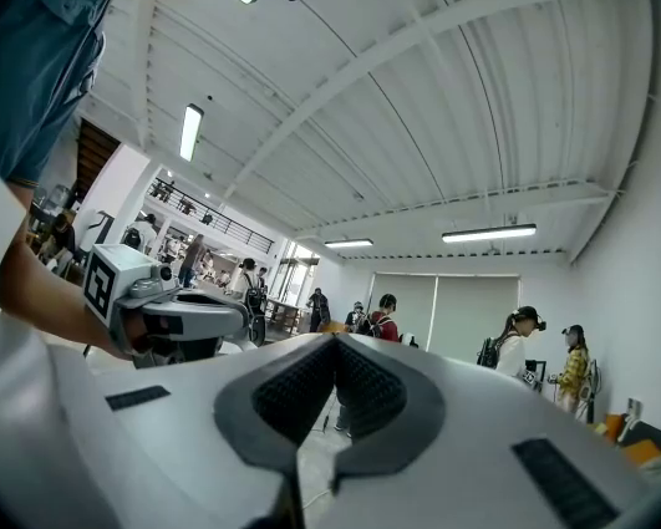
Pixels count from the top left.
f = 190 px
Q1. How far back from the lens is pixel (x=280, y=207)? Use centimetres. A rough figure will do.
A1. Roughly 356 centimetres from the viewpoint.

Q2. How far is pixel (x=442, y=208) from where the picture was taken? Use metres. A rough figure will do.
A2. 2.13 metres or so.

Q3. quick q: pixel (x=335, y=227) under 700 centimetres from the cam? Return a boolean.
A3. True

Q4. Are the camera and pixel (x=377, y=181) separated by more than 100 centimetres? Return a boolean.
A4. True

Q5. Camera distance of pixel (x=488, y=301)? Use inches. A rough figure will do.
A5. Looks like 118 inches.

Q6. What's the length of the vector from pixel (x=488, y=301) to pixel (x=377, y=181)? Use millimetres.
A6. About 3194 millimetres.

